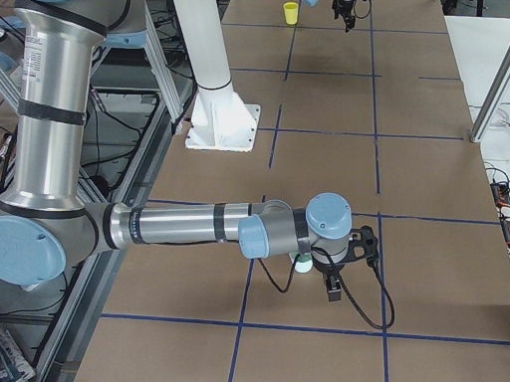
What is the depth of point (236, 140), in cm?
142.8
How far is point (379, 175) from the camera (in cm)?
134.7
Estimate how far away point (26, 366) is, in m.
1.58
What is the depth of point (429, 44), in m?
1.86
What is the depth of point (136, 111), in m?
2.66
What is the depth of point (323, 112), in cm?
155.1
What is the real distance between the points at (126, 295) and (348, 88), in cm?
122.3
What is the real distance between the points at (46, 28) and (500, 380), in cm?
117.1
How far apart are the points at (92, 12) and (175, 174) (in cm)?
83.7
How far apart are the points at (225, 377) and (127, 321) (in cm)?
32.9
